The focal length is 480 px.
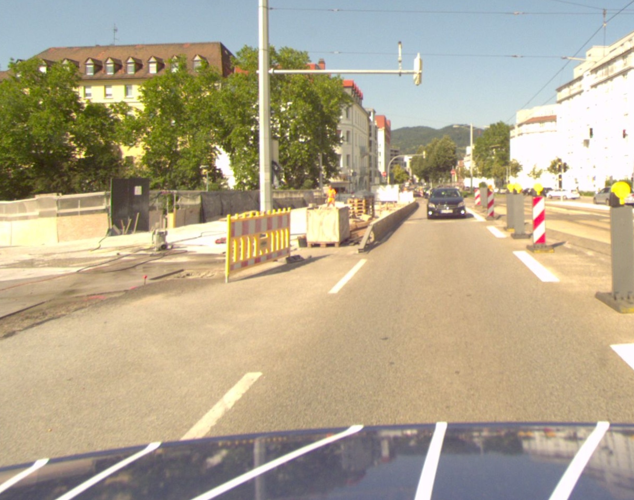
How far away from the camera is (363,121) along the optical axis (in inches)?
3043

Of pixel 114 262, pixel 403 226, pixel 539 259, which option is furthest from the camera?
pixel 403 226

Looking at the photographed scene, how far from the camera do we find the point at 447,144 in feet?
239

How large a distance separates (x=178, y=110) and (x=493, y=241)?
47.0 meters

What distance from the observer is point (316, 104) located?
152ft

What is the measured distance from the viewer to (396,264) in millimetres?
9868

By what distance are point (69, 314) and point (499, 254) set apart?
790 cm

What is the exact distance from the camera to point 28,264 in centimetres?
1446

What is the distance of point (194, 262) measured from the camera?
1264 centimetres

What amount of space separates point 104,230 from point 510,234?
14465 mm

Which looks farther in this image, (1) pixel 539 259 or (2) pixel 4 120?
(2) pixel 4 120

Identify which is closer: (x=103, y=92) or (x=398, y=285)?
(x=398, y=285)

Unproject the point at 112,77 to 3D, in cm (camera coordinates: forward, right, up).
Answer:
(7434, -2737, 2462)

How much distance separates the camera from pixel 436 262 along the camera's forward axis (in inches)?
387

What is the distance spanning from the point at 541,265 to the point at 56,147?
191ft

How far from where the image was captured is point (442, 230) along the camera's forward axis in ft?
53.8

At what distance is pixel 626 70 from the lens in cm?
5384

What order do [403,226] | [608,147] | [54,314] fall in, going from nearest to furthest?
[54,314], [403,226], [608,147]

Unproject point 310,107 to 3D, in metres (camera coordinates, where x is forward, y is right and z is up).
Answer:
(45.43, -0.31, 13.41)

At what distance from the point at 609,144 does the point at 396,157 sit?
105 feet

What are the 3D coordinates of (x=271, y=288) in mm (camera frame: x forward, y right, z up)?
(8607, -622, -616)

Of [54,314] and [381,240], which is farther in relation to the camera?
[381,240]

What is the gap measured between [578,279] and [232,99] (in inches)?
1702
